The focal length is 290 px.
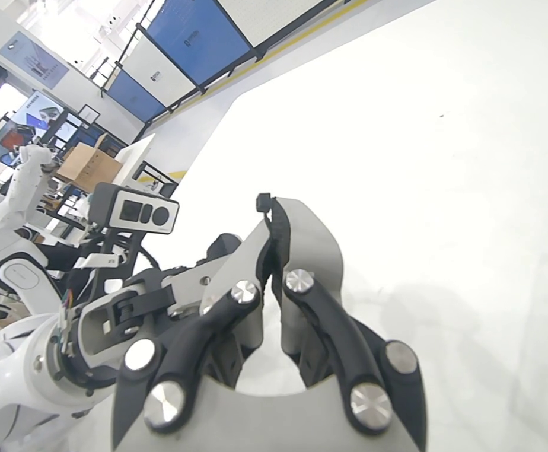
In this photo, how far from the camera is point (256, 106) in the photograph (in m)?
0.58

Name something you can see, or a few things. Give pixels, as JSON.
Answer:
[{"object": "zip tie", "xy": [264, 198]}]

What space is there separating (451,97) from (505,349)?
22.7 cm

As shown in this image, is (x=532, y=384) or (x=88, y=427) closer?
(x=532, y=384)

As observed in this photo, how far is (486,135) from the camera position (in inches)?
8.44

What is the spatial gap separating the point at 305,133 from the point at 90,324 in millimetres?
344

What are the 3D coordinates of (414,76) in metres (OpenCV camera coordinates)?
(0.165, -0.174, 0.304)

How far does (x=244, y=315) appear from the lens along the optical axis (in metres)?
0.08

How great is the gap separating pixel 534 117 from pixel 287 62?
8.169ft

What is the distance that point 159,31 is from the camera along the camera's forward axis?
3.15 m

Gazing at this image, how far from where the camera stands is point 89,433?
5.414 ft

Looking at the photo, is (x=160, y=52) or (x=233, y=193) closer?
(x=233, y=193)

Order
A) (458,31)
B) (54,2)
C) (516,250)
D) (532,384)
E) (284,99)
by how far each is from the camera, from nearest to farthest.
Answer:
(532,384) → (516,250) → (458,31) → (284,99) → (54,2)

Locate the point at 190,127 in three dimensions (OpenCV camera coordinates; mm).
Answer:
(-1017, -1240, 3317)

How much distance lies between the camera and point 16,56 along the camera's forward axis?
363.4 centimetres

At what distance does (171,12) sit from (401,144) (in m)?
3.64

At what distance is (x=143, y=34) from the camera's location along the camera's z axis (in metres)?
3.32

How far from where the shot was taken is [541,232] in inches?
6.34
